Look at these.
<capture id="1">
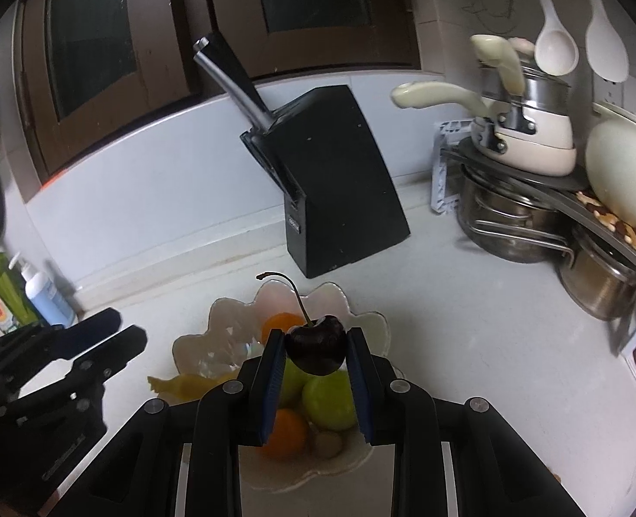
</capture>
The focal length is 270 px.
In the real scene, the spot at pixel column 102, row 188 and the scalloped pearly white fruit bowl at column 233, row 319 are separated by 0.297 m, point to point.
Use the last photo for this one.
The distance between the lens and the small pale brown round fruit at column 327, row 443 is 0.157 m.
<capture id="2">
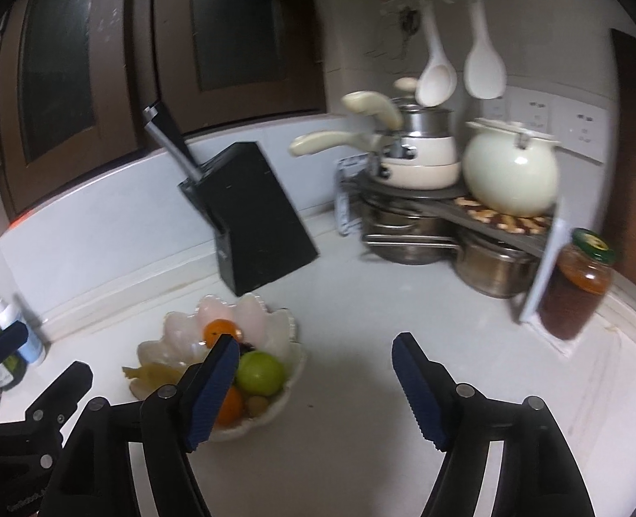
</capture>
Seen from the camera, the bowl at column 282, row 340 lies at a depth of 0.282 m.
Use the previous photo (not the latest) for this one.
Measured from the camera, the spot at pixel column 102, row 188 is 0.295 m away.
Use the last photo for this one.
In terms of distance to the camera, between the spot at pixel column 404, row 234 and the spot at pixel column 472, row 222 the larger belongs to the spot at pixel column 404, row 234.
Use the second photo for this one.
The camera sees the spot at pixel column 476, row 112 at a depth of 0.390 m.
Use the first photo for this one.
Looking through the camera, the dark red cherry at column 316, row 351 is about 0.108 m away.
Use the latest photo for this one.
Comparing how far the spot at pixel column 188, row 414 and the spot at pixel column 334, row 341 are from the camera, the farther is the spot at pixel column 334, row 341.
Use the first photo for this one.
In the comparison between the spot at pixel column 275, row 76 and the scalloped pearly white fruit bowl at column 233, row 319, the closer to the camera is the scalloped pearly white fruit bowl at column 233, row 319.
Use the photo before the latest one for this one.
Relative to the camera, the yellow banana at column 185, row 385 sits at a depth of 0.162 m.
